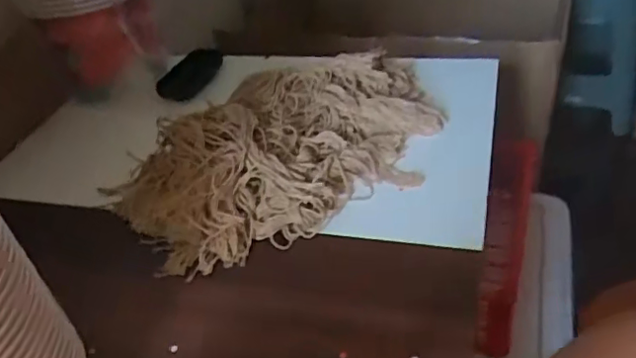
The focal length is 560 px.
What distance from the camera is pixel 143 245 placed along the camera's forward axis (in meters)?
0.543

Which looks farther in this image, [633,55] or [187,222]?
[633,55]

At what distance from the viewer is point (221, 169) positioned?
541 millimetres

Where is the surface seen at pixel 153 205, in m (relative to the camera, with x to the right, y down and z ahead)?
(-0.162, 0.026, 0.556)

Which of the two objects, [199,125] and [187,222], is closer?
[187,222]

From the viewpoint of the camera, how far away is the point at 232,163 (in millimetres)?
544

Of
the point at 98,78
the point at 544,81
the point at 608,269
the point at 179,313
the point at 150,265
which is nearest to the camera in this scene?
the point at 179,313

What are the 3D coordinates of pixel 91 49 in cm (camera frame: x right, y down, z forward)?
(-29.2, -16.6, 72.7)

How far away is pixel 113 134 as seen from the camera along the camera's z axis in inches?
27.42

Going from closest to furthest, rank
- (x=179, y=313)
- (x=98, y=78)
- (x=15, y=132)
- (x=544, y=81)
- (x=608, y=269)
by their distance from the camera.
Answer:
1. (x=179, y=313)
2. (x=98, y=78)
3. (x=15, y=132)
4. (x=544, y=81)
5. (x=608, y=269)

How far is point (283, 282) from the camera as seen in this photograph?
0.487 metres

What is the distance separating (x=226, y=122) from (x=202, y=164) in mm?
58

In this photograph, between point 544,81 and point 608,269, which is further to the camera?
point 608,269

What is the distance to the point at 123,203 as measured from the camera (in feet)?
1.880

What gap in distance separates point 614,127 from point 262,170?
6.990 ft

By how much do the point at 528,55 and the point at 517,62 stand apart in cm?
3.0

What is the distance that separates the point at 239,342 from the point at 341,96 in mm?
321

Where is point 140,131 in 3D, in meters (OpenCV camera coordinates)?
(-0.209, -0.056, 0.664)

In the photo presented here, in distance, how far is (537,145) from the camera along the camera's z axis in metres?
1.109

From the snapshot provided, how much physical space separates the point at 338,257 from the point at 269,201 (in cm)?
8.8

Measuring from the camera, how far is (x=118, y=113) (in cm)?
70.3

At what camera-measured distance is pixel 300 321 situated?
0.453 metres

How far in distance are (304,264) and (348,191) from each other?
0.104 m
